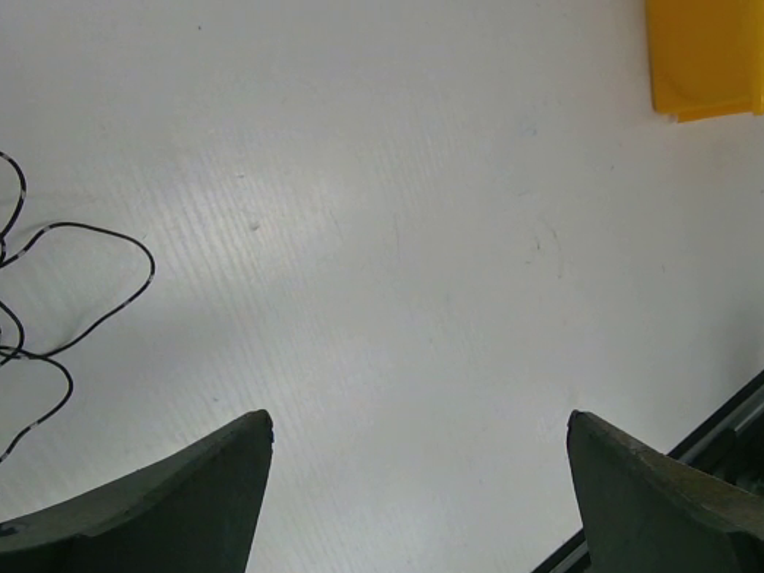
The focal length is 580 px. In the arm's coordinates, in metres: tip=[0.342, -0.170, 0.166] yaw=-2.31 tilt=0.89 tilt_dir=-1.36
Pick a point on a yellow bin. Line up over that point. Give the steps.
Yellow bin: at (717, 50)
Where the gripper would land: (237, 343)
Error right in the image: about 0.291 m
Error up in the image: about 0.164 m
Image right, in the arm's axes = (cos(yaw), sin(yaw)) = (cos(-2.31), sin(-2.31)) = (-0.674, -0.739)
Image up, in the arm's axes = (-sin(yaw), cos(yaw)) = (0.739, -0.674)
Move = error right * image right + error up * image up = 0.291 * (-0.674, -0.739) + 0.164 * (0.739, -0.674) = (-0.075, -0.326) m
Target = tip + move = (0.342, -0.170) + (-0.075, -0.326) = (0.267, -0.496) m
Length of the move = sqrt((-0.075)^2 + (-0.326)^2) = 0.335 m
Lined up before moving (within 0.02 m)? 0.335 >= 0.02, so no
